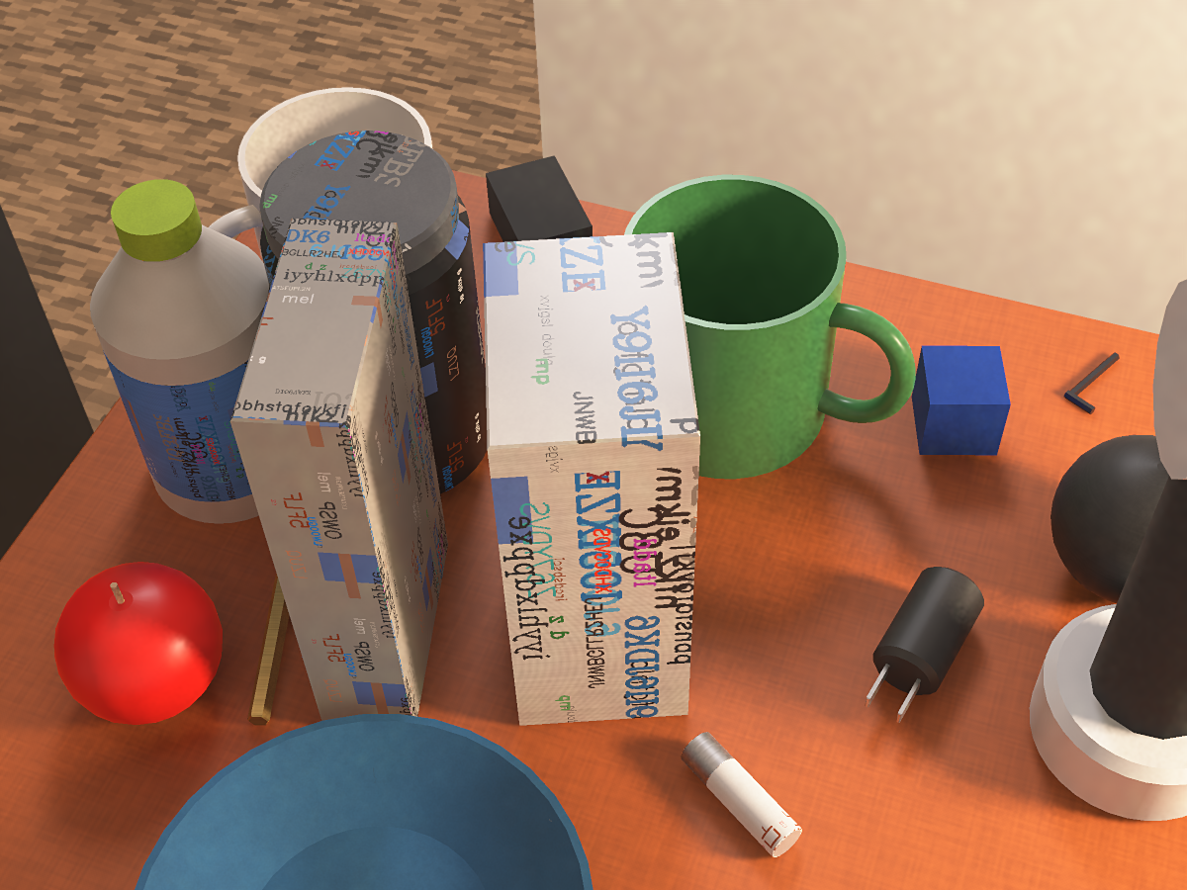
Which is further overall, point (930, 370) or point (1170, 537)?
point (930, 370)

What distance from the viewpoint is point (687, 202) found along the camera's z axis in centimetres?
66.9

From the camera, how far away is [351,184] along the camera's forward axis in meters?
0.589

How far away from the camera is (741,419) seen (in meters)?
0.650

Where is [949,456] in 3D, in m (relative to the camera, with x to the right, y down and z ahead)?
(0.152, 0.005, 0.685)

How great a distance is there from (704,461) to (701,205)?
0.353 feet

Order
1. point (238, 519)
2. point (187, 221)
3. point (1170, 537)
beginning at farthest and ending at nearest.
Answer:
1. point (238, 519)
2. point (187, 221)
3. point (1170, 537)

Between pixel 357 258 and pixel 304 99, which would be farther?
pixel 304 99

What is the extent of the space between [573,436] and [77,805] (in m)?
0.253

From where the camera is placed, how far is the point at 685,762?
1.928ft

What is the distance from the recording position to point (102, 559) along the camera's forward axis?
661mm

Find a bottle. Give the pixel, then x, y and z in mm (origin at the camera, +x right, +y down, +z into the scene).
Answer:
[181, 345], at (-152, -37, 592)

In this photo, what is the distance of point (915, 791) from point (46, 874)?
315 mm

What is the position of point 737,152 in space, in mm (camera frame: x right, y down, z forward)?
(105, -213, 1164)

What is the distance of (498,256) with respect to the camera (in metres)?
0.530

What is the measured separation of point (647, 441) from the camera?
1.576ft

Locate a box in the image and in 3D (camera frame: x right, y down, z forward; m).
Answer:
(346,465), at (-0.074, 0.006, 0.481)

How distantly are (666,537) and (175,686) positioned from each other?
7.69 inches

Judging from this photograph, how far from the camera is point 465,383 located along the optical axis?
0.638 m
